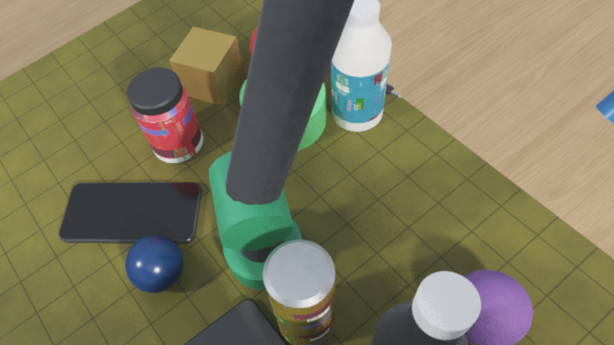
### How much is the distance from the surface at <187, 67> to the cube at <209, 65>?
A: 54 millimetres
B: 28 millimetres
B

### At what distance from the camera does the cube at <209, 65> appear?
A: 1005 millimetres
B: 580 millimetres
B

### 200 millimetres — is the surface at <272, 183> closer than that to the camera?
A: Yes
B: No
B

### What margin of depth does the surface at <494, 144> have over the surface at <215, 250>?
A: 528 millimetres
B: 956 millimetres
B

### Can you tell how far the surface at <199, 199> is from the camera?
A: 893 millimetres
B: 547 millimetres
B

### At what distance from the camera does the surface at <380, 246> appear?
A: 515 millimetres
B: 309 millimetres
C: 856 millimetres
A

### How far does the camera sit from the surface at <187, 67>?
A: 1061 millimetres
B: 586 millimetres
B

